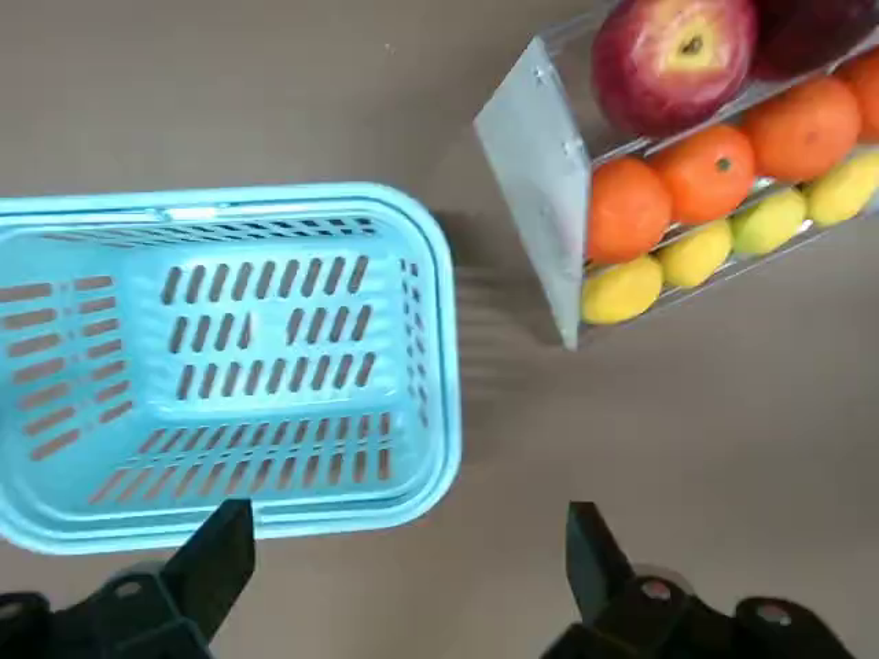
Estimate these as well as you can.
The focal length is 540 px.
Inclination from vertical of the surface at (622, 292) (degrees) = 75
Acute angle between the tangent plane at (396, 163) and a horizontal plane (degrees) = 0
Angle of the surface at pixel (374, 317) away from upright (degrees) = 82
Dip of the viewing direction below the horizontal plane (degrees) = 80
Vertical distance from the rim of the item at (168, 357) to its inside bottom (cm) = 17.9
